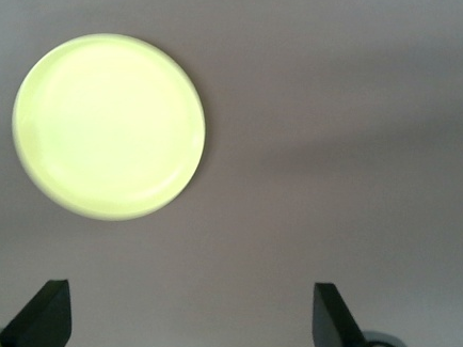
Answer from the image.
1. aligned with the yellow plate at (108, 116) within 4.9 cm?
Nope.
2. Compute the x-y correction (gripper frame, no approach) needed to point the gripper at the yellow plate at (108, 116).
0.101 m left; 0.056 m up.
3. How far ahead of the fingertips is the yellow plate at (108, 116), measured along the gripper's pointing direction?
0.256 m.
